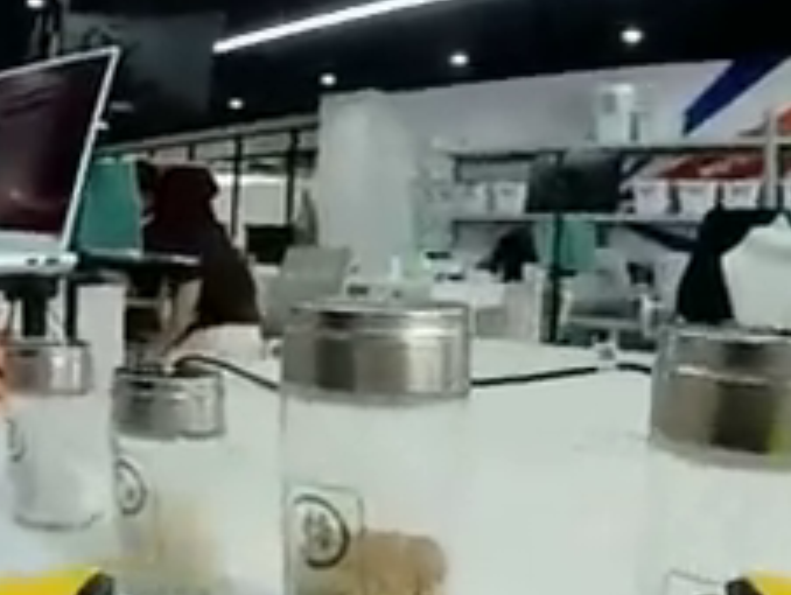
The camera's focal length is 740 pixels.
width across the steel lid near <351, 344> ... 2.5 cm
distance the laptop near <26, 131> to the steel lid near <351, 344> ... 79.0 cm
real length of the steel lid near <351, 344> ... 5.0 cm
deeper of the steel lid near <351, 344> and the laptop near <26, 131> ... The laptop
